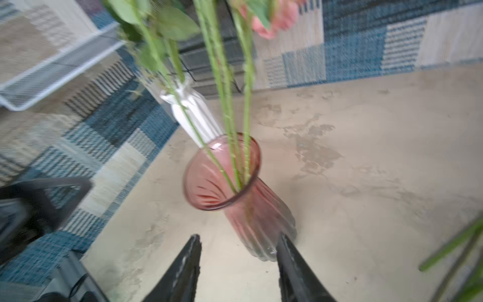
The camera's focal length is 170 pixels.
Prompt: If y counts upward from the bottom of the image, does min(y of the stem seen at (242,24), y of the pink vase seen at (259,215)) equal the y of the stem seen at (242,24)? Return JSON.
Response: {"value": "no"}

Prompt: Suppose a depth sensor read the pink vase seen at (259,215) as exactly as far away as the stem seen at (242,24), and the reading for the stem seen at (242,24) was accurate. Was the reading for the pink vase seen at (259,215) too low or too high? Return JSON.
Response: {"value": "too low"}

